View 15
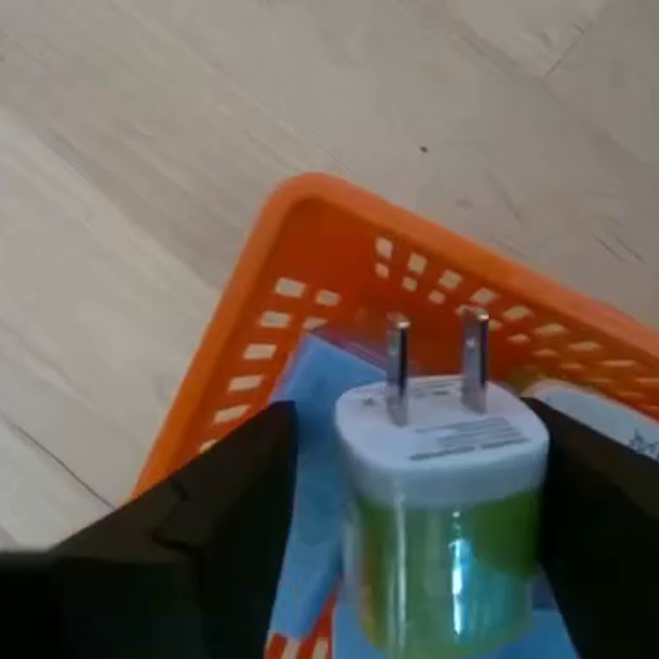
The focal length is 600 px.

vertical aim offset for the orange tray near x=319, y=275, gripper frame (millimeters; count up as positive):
+23
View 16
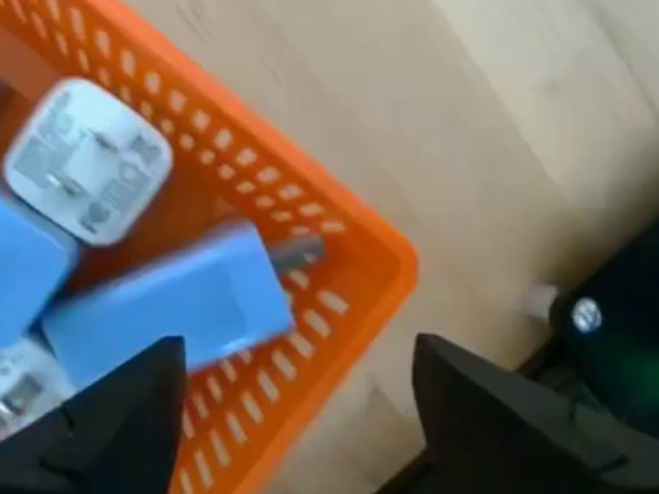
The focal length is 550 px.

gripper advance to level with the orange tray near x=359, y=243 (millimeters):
30
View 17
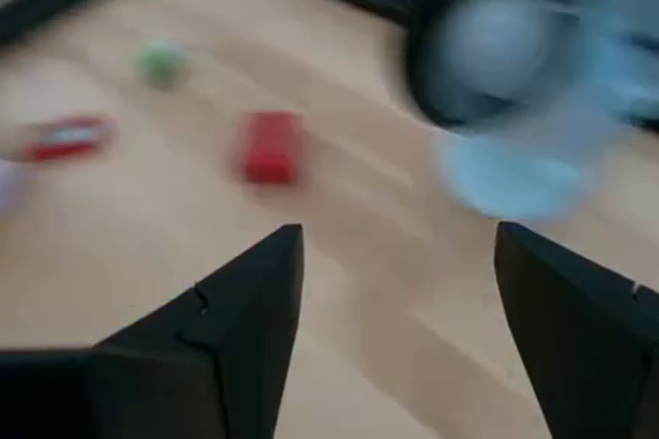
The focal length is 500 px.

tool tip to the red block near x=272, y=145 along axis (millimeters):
275
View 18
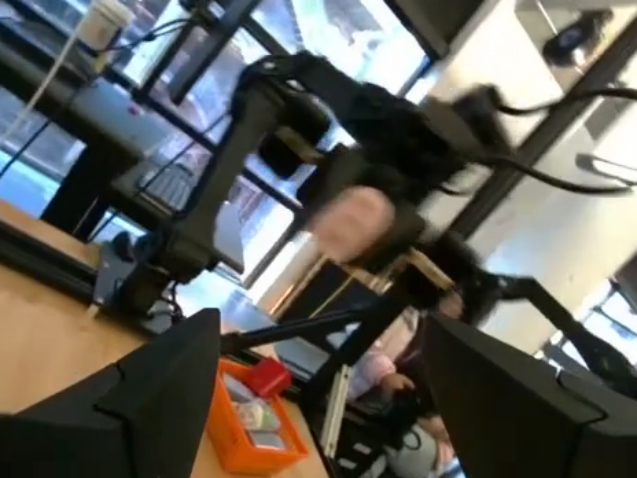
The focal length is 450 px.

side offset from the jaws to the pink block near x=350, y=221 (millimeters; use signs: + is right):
+31
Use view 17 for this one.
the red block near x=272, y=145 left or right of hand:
left
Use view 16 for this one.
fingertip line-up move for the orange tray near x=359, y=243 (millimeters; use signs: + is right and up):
+14, +14
